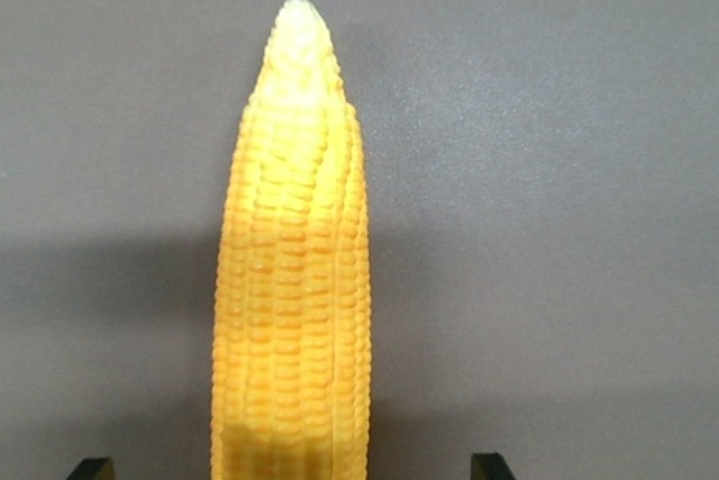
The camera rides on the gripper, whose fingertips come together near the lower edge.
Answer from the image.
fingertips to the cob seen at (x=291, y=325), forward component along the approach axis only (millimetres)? 6 millimetres
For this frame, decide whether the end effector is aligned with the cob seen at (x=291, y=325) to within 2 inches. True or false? True
